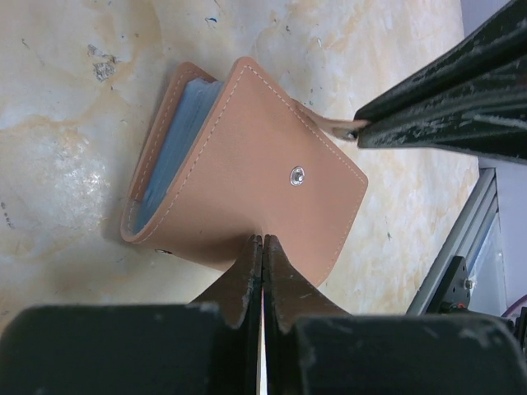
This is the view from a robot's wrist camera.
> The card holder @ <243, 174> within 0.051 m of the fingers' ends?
yes
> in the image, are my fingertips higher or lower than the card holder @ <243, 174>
lower
